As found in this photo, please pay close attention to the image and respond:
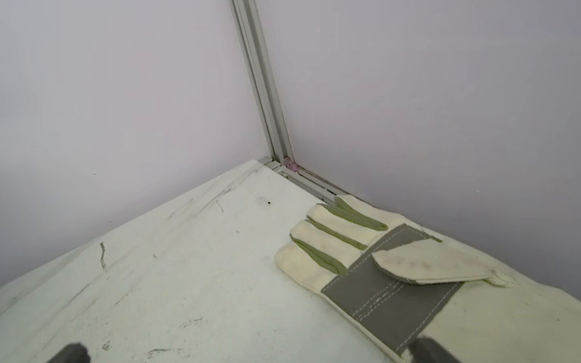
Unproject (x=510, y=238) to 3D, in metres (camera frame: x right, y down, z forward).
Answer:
(0.191, 0.046, 0.332)

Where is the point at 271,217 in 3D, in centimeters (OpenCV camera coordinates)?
(-2.8, 4.2, 43.5)

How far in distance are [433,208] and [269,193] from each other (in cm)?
20.5

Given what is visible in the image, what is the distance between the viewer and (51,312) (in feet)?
1.21

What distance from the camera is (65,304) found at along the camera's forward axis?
14.78 inches

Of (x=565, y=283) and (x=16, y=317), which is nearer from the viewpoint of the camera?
(x=565, y=283)

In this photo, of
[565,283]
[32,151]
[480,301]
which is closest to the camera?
[480,301]

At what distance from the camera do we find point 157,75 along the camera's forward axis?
1.606 feet

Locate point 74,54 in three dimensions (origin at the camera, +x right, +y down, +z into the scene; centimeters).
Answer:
(-30.0, -16.5, 42.2)

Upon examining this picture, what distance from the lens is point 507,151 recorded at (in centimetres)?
29.8

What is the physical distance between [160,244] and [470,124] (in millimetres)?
372

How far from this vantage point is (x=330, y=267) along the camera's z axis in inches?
12.93

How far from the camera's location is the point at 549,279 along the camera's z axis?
32.0 centimetres

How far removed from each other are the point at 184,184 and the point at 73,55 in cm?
24.7

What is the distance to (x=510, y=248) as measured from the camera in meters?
0.34

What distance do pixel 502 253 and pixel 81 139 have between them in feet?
1.74

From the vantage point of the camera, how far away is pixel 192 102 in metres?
0.53

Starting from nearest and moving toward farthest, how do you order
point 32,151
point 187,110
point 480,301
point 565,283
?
point 480,301 → point 565,283 → point 32,151 → point 187,110

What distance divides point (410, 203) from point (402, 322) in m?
0.18

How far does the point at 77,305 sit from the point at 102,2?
1.213 ft

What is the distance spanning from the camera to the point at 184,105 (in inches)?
20.71

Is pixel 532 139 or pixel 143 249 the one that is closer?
pixel 532 139
